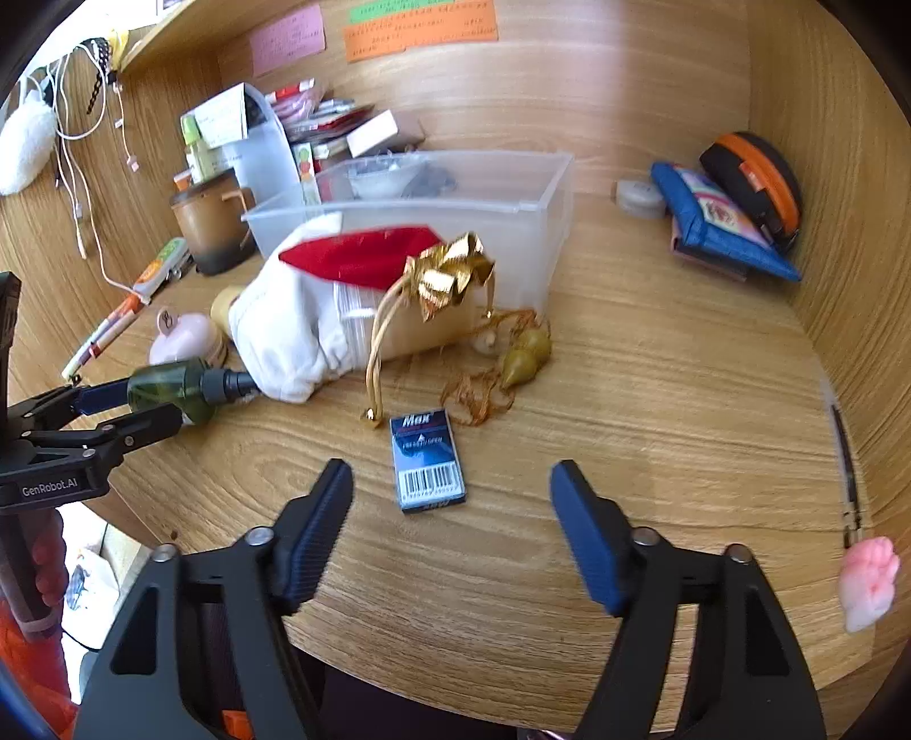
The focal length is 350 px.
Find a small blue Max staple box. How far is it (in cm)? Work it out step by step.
Pixel: (427, 461)
Edges: (393, 466), (458, 455)
Size in pixels = √((458 − 393)² + (466 − 455)²) = 66 px
True size ≈ 2.8 cm
Depth = focal length × true size / size in pixels = 350 × 2.8 / 66 = 14.8 cm
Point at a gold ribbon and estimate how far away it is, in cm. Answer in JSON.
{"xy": [450, 274], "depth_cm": 13.8}
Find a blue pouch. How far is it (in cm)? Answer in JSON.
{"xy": [723, 228], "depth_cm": 19.9}
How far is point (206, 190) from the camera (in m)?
0.268
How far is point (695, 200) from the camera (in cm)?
21.9
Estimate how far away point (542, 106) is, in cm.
32.0
